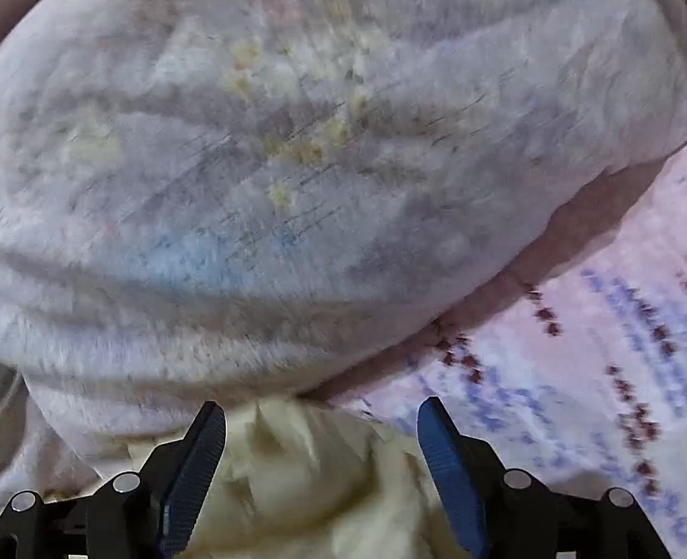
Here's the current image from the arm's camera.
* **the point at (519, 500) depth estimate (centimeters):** 6
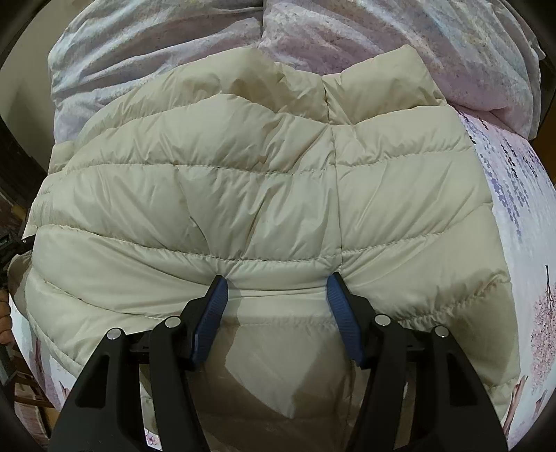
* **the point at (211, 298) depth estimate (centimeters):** 8
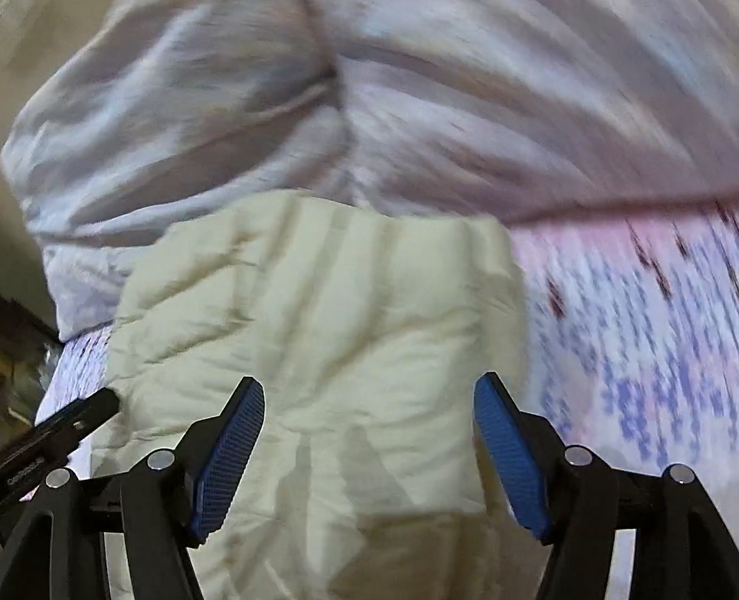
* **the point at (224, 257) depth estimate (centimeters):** 22
